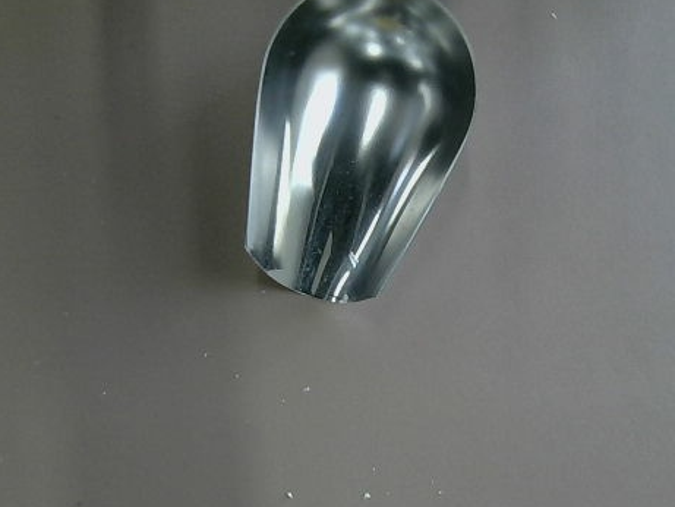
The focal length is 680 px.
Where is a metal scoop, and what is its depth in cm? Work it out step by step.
Location: (357, 135)
Opposite edges: (253, 127), (463, 144)
Size in the image = √((463 - 253)² + (144 - 127)²) = 211 px
True size ≈ 9.5 cm
Distance = focal length · true size / size in the image = 680 · 9.5 / 211 = 30.6 cm
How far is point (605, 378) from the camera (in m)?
0.350
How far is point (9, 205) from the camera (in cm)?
33.3
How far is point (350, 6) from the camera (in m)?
0.295
